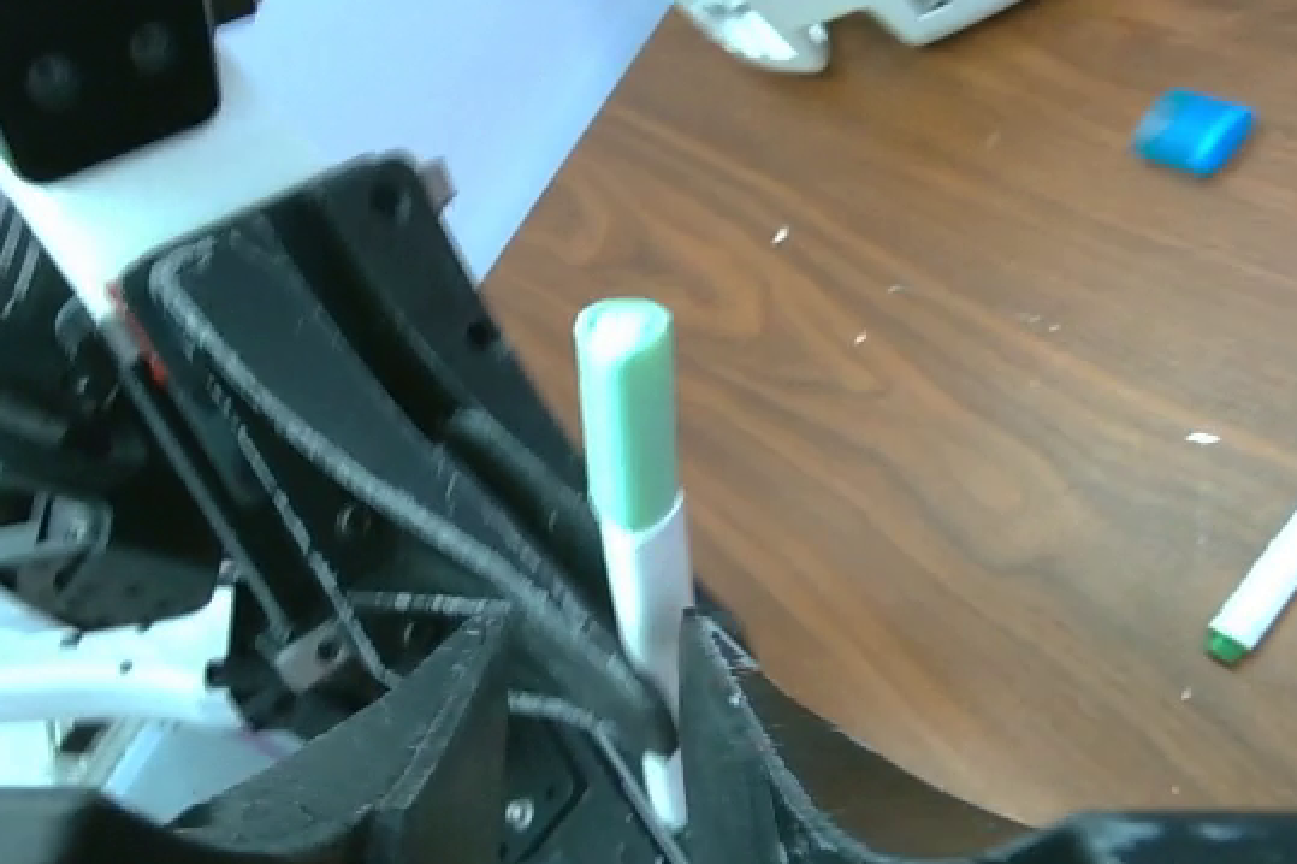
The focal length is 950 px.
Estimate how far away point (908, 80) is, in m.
0.460
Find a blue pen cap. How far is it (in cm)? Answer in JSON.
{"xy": [1189, 133], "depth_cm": 34.1}
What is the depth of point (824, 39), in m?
0.485
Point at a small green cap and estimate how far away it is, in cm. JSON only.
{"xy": [622, 335], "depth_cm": 11.6}
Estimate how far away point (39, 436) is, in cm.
24.0
